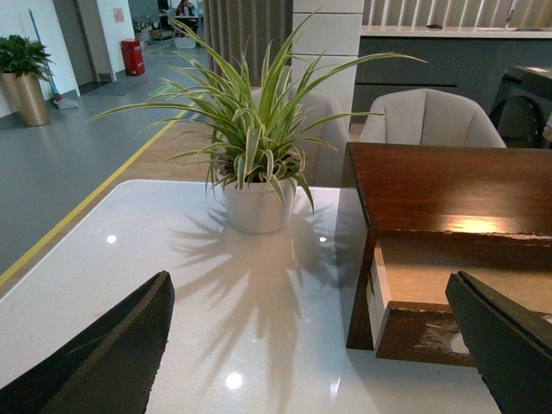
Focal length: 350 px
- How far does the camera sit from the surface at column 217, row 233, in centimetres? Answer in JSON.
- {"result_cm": 73.4}
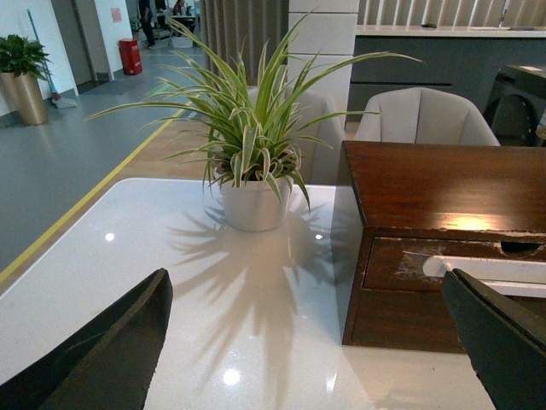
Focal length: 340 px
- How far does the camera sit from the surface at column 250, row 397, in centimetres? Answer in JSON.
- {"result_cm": 42.2}
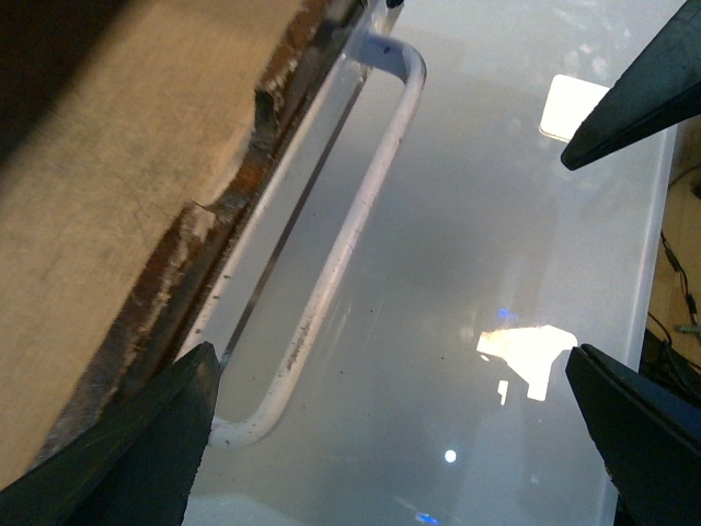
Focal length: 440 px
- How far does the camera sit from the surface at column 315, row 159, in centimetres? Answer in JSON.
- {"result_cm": 17.0}
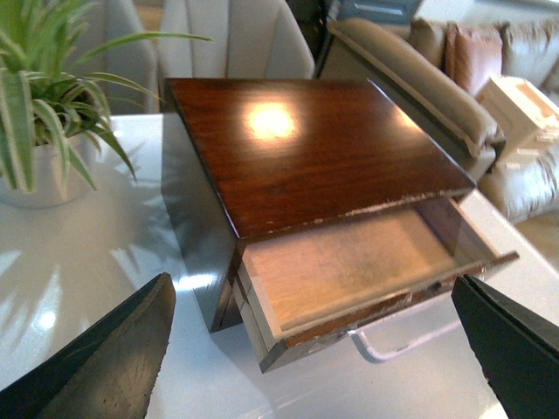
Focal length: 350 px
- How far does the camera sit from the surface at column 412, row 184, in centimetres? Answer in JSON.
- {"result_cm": 42.7}
